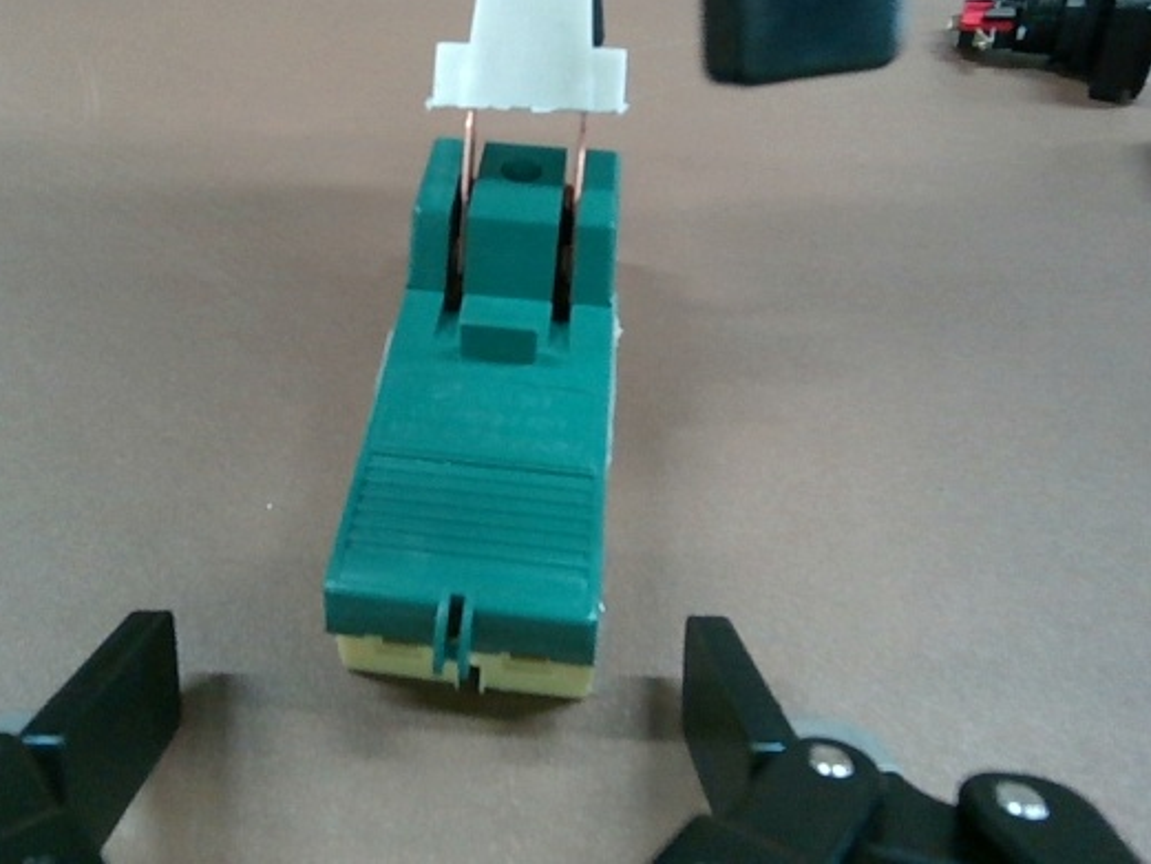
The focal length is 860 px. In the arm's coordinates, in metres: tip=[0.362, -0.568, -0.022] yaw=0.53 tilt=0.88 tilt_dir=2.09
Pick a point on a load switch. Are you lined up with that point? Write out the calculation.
Load switch: pixel (480, 443)
Spot straight below the gripper: (432, 666)
Error right in the image ~ 0.010 m
Error up in the image ~ 0.022 m
Image right, in the arm's axes = (cos(yaw), sin(yaw)) = (cos(0.53), sin(0.53)) = (0.863, 0.506)
Image up, in the arm's axes = (-sin(yaw), cos(yaw)) = (-0.506, 0.863)
Move = error right * image right + error up * image up = 0.010 * (0.863, 0.506) + 0.022 * (-0.506, 0.863) = (-0.003, 0.024) m
New position = tip + move = (0.362, -0.568) + (-0.003, 0.024) = (0.359, -0.544) m
Length of the move = sqrt((-0.003)**2 + 0.024**2) = 0.024 m
Lined up (within 0.02 m)? 0.024 >= 0.02, so no
